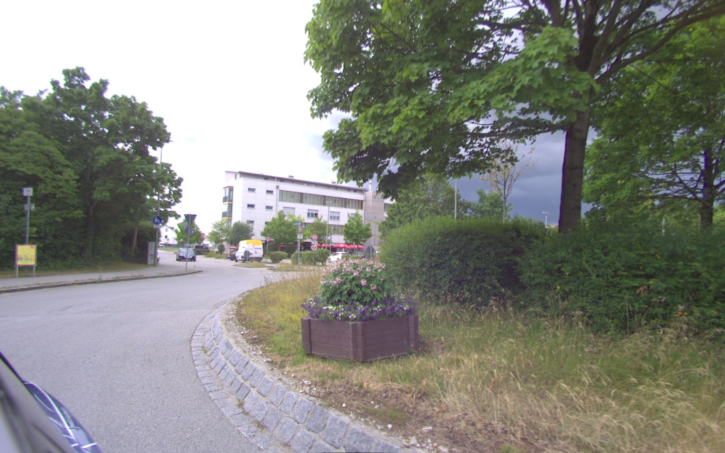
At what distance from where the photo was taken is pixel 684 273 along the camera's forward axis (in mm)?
4281

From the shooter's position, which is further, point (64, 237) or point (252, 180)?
point (252, 180)

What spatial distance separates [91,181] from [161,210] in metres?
9.64

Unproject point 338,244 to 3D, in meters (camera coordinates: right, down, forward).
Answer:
(-3.86, 3.90, 77.86)

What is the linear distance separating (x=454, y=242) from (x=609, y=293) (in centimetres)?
231

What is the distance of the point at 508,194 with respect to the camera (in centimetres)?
1265

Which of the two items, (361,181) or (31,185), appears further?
(31,185)

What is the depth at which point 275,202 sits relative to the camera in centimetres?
6979

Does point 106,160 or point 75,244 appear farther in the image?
point 75,244

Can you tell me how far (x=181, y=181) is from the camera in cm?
2725

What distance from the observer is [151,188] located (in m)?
20.4

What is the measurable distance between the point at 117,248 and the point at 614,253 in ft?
90.1

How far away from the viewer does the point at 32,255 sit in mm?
14556

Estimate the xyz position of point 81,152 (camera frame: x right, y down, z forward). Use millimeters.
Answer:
(-15048, -3853, 20601)

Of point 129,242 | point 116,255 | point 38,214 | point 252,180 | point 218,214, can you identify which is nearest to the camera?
point 38,214

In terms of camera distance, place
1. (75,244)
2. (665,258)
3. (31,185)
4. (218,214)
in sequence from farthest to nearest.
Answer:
(218,214) > (75,244) > (31,185) > (665,258)

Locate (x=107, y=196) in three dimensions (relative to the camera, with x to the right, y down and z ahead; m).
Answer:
(-11.61, -1.28, 17.54)

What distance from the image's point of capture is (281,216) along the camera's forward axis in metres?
60.3

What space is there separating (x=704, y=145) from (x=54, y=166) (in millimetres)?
23121

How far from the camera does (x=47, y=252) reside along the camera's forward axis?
676 inches

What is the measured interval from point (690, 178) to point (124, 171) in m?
22.9

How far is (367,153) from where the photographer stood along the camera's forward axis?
589 cm

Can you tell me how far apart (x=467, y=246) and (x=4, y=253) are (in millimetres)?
18506
